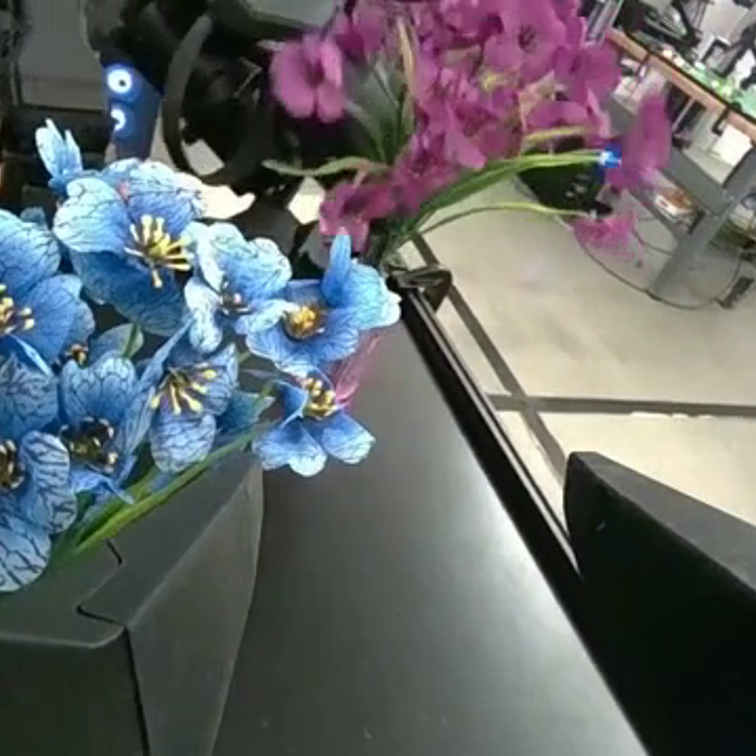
Looking through the wrist camera, the vertical separation between the gripper's forward line and the magenta blossom located at [307, 61] is 8.0 cm up.
Seen from the wrist camera, the magenta blossom located at [307, 61] is offset from the fingertips by 3.9 cm to the left.
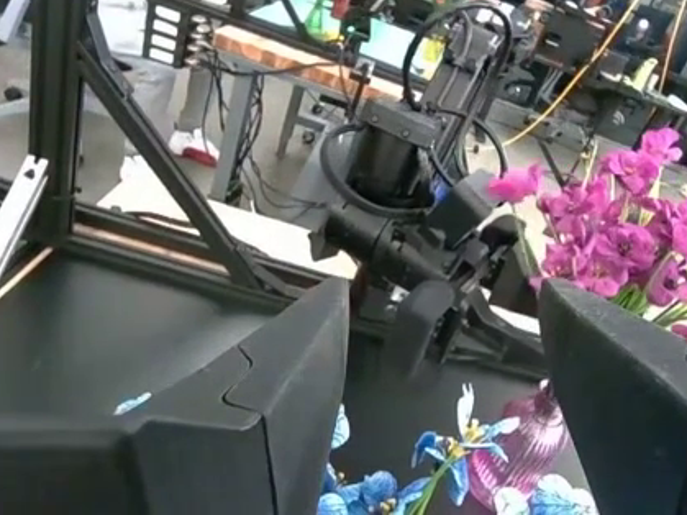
Seen from the wrist camera, the magenta blossom located at [517, 184] is offset from the fingertips by 6.7 cm to the right.
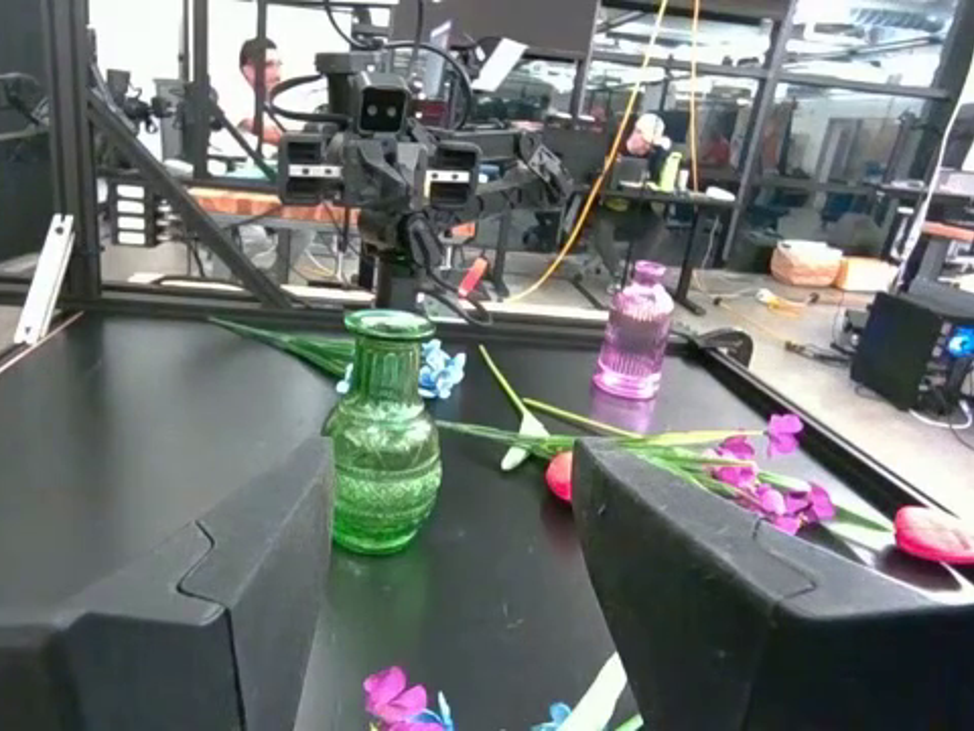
Seen from the wrist camera, the magenta blossom located at [786, 425] is offset from the fingertips by 25.2 cm to the right.
